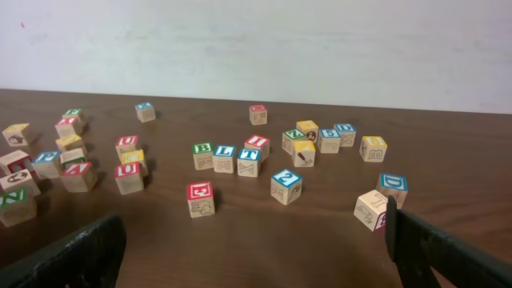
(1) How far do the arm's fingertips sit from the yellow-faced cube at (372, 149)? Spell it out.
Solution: thirty-six centimetres
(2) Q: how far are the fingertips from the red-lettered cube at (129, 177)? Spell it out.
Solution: thirty centimetres
